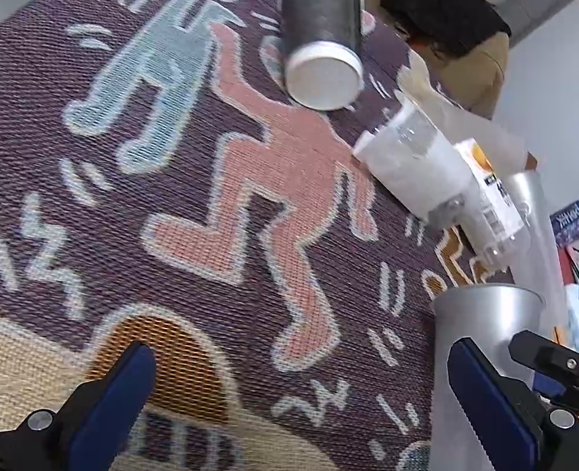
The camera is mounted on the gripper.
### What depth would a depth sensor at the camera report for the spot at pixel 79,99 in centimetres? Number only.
17.9

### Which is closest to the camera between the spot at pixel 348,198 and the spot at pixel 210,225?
spot at pixel 210,225

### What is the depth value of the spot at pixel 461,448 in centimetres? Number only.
17.7

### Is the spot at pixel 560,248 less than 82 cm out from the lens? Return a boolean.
True

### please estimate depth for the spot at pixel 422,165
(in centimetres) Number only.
26.7

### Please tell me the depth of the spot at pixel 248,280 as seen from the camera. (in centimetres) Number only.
19.6

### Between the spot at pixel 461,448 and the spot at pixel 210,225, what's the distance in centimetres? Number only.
19.9

